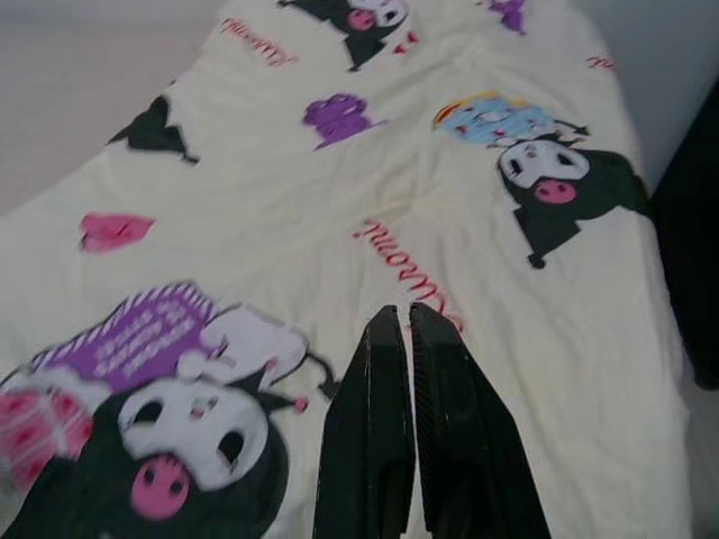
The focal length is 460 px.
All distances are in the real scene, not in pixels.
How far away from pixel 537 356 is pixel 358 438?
322mm

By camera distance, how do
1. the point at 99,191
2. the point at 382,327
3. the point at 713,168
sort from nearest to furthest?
the point at 382,327 < the point at 99,191 < the point at 713,168

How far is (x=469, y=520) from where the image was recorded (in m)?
0.068

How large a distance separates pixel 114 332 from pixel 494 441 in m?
0.363

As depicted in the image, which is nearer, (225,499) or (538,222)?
(225,499)

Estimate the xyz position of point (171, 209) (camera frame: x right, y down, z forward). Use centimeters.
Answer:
(-19.3, -5.8, 47.0)

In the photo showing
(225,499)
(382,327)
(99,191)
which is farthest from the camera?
(99,191)

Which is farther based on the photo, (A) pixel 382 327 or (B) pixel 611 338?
(B) pixel 611 338

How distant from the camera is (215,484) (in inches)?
12.02

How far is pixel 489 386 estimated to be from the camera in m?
0.079

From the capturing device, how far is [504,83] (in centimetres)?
63.7

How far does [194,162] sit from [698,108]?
0.982m

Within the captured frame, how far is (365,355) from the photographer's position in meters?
0.085

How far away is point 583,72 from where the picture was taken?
0.651m

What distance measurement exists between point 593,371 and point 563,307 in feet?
0.202

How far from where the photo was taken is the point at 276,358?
1.158 ft

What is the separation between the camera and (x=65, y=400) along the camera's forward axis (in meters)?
0.330

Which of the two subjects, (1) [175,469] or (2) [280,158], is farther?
(2) [280,158]

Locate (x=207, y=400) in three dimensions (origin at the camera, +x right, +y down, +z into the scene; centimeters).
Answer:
(-10.9, 9.7, 33.1)

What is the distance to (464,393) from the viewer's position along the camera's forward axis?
0.253 ft

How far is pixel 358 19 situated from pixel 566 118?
0.377 metres

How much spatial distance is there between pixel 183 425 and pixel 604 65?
2.350 feet

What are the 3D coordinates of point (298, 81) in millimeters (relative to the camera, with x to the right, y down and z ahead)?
(-87, -268, 662)
